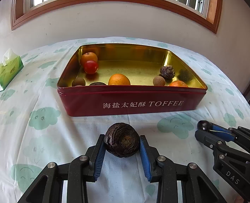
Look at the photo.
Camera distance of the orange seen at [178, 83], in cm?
17.3 cm

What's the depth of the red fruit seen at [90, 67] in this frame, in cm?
20.5 cm

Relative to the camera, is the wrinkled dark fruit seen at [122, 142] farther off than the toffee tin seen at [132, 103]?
No

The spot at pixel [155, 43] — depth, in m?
0.455 m

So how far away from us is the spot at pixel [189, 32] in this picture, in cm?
54.2 cm

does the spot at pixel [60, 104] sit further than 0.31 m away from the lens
No

